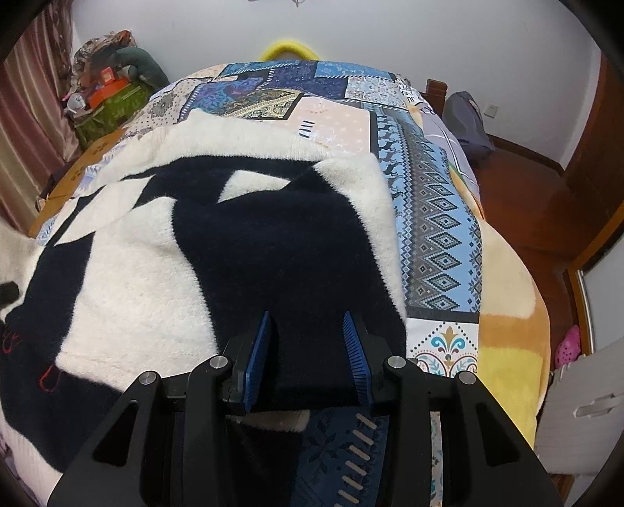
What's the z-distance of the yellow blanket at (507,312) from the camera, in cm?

approx. 12.4 cm

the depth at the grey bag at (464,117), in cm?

approx. 90.2 cm

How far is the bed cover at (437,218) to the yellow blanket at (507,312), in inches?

approx. 3.5 in

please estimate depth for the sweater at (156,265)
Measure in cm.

approx. 12.3 cm

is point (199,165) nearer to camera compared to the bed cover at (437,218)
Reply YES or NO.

NO

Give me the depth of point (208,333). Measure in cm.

approx. 11.4 cm

